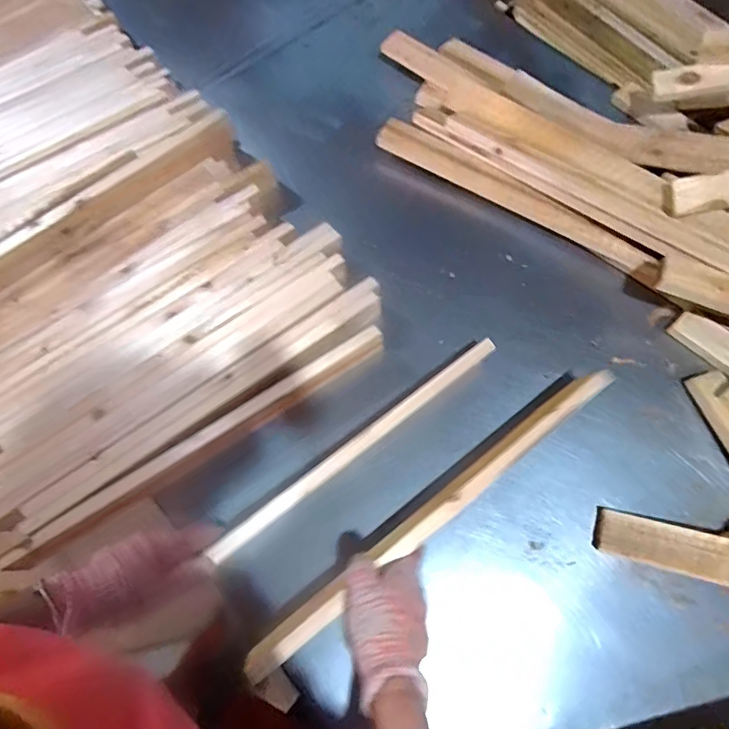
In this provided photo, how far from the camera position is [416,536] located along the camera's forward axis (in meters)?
0.50

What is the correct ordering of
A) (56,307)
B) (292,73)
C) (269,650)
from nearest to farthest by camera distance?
(269,650), (56,307), (292,73)

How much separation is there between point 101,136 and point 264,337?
17.12 inches

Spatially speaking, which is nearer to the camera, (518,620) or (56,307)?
(518,620)

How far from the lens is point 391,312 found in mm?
684

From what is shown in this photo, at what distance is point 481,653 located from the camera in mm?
544

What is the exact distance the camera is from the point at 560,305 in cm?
70.3

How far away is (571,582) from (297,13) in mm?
1083

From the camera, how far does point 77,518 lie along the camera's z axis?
539mm

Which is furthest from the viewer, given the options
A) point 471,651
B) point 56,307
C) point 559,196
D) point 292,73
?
point 292,73

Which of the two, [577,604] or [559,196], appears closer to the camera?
[577,604]

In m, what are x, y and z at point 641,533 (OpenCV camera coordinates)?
(0.325, 0.198, 0.541)

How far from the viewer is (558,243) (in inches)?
28.99

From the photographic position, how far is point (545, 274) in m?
0.72

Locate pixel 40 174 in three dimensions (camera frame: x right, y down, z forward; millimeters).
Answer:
(-475, -279, 724)

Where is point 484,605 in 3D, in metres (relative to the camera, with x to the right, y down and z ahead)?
(0.144, 0.290, 0.558)

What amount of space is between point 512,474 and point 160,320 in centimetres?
49.7

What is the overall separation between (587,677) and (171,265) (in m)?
0.72

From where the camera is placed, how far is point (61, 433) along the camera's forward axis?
0.58 m

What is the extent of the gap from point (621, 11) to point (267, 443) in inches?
52.33

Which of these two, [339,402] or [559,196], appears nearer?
[339,402]

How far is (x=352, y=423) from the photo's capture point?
0.63 metres

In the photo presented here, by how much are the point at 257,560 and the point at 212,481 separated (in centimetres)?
11.0
